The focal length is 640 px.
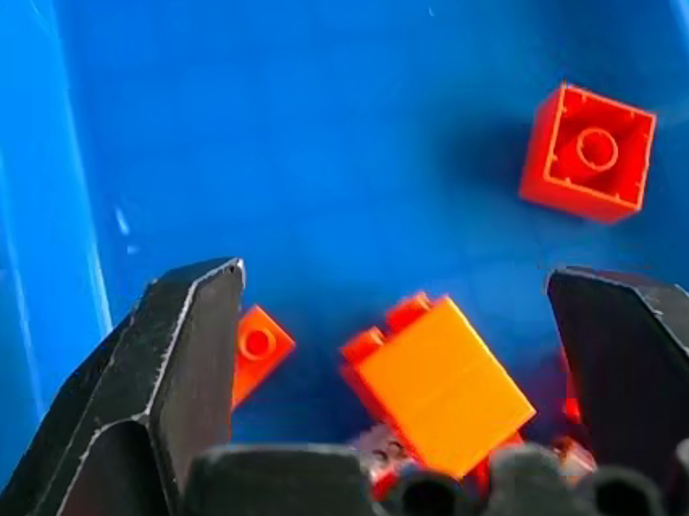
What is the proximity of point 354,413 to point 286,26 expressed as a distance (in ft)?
0.385

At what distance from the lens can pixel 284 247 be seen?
0.595 feet

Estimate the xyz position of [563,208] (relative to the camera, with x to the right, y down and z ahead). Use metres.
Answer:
(0.065, -0.015, 0.188)

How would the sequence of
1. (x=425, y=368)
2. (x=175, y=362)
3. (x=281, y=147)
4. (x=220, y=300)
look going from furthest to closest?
1. (x=281, y=147)
2. (x=425, y=368)
3. (x=220, y=300)
4. (x=175, y=362)

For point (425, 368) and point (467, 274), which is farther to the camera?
point (467, 274)

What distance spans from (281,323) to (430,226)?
0.053m

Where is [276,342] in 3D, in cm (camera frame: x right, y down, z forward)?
(-1.8, 2.2, 16.5)

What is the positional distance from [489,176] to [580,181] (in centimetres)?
2.7

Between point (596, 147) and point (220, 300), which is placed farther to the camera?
point (596, 147)

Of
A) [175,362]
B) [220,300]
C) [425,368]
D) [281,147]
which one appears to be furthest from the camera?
[281,147]

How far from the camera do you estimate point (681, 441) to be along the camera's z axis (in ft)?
0.226

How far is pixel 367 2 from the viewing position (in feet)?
0.660

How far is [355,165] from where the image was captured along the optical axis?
19.0cm

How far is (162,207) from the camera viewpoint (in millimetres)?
177

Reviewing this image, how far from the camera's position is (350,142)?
0.191 meters

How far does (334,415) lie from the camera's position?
0.173 metres

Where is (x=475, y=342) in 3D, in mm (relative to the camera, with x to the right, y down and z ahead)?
(31, 20, 152)

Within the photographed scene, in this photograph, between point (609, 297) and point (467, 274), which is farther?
point (467, 274)

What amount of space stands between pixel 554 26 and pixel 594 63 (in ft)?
0.059

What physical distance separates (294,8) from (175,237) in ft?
0.265

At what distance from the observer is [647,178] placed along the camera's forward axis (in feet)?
0.664

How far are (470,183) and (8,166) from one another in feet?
0.413

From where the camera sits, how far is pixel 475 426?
0.148 metres
